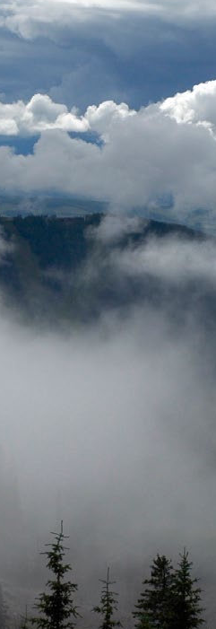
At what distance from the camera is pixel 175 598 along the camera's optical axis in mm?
37336

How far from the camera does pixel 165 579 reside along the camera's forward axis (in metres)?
65.9

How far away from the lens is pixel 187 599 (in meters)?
37.6

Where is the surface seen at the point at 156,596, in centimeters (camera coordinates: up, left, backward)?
(-2141, -363, -6146)

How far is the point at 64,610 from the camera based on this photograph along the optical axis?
35811 mm

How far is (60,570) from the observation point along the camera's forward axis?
118 feet

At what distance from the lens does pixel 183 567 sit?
38256 mm

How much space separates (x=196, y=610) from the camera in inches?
1462

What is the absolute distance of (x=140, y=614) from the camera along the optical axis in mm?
52008

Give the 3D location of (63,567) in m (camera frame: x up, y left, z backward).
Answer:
(-11.54, 2.02, -36.75)

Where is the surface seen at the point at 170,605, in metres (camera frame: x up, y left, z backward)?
(-13.54, -2.88, -37.67)

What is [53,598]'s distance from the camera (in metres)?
35.2
